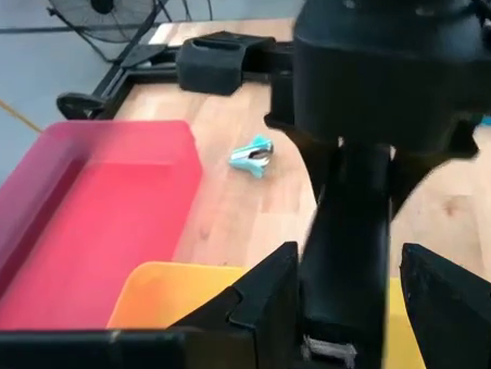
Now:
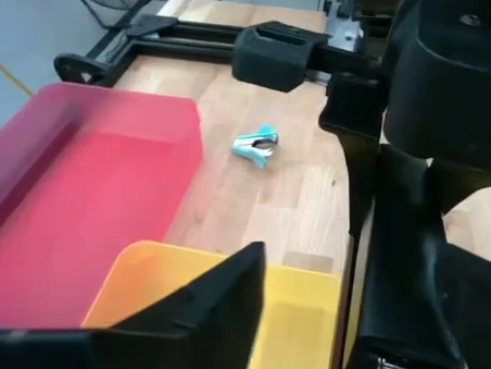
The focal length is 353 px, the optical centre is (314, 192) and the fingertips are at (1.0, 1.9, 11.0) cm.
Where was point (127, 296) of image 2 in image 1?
[138, 317]
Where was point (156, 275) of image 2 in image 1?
[166, 294]
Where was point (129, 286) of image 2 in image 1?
[139, 308]
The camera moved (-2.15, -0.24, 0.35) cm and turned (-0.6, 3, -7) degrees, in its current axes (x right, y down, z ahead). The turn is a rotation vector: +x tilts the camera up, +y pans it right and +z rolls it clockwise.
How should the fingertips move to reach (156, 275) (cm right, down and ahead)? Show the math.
In image 1: (166, 294)
Lens distortion: small
Corrected for the turn = (166, 294) rotated by (0.6, -3, 7) degrees = (133, 272)
Shift in x = 133 - 156 = -23 px
Pixels from centre = 133 - 314 = -181 px
Depth = (focal length * move right - pixels from centre * move ahead) / shift = (353 * (-2.15) - (-181) * 0.35) / (-23) = (-758.95 - (-63.35)) / (-23) = -695.6 / (-23) = 30.2 cm
Right of the camera = (x - centre x) * depth / focal length = (156 - 314) * 30.2 / 353 = -13.5 cm
Down from the camera = (y - centre y) * depth / focal length = (275 - 192) * 30.2 / 353 = 7.1 cm
Offset = (right, down, depth) - fingertips = (-13.5, 7.1, 30.2) - (1.0, 1.9, 11.0) = (-14.5, 5.2, 19.2) cm
Between the fingers? no
